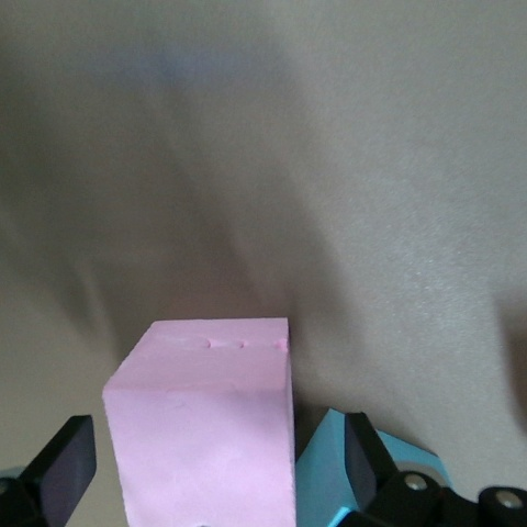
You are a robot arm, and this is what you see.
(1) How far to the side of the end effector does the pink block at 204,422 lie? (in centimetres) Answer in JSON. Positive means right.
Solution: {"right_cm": -0.3}
